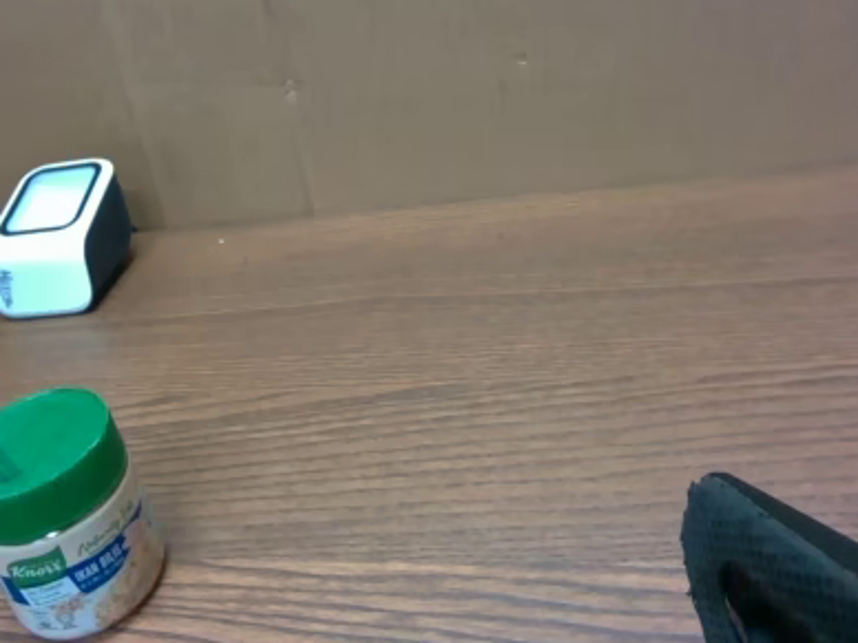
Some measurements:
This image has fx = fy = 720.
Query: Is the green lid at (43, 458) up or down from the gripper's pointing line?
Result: Down.
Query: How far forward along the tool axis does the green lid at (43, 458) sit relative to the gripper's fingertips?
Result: 14.6 centimetres.
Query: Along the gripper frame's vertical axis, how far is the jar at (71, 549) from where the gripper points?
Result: 15.0 centimetres down.
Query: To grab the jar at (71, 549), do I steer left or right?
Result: Left.
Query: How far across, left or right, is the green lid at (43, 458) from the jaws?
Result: 11.8 centimetres left.
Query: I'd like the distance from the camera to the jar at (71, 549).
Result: 27.5 centimetres.
